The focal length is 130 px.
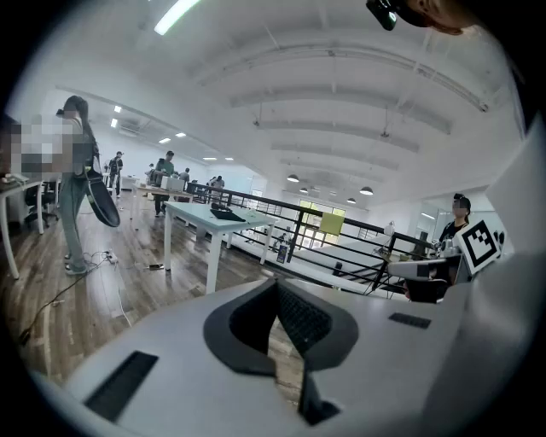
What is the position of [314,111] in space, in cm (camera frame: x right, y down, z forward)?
(113.9, -294.8, 289.5)

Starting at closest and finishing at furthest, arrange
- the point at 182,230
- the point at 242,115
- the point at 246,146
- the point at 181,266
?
the point at 181,266 < the point at 182,230 < the point at 242,115 < the point at 246,146

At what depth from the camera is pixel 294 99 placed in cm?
237.9

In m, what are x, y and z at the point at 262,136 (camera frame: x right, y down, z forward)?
(-0.461, -3.338, 4.837)

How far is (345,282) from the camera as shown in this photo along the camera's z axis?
5.455 ft

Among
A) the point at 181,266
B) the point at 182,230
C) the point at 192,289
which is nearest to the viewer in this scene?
the point at 192,289

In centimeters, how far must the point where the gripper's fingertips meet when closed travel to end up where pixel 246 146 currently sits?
502.9

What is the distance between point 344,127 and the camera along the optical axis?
3130mm

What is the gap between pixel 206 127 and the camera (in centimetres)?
266.7

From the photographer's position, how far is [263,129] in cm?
421.4

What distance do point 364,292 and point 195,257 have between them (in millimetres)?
2426

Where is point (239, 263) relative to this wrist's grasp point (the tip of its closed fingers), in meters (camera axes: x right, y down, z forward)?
(-0.500, 0.615, 1.653)

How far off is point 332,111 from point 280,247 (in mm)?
3687

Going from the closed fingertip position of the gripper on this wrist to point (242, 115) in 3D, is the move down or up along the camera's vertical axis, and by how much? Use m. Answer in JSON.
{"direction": "up", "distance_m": 3.405}

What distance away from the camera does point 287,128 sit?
3.837m

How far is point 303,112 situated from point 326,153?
2.137m

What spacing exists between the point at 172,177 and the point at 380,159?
6.420 metres

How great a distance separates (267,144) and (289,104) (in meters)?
2.630

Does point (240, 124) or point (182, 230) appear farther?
point (240, 124)

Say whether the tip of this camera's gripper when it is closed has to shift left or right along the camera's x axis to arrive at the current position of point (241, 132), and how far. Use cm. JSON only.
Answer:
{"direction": "left", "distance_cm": 107.1}

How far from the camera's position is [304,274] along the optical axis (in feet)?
5.672

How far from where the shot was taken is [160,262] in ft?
3.835

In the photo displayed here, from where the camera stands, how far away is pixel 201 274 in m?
1.271

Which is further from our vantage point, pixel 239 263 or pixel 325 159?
pixel 325 159

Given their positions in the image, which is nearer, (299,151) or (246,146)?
(246,146)

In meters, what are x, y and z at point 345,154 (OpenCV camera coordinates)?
(2.848, -2.511, 4.431)

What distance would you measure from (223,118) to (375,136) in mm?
4435
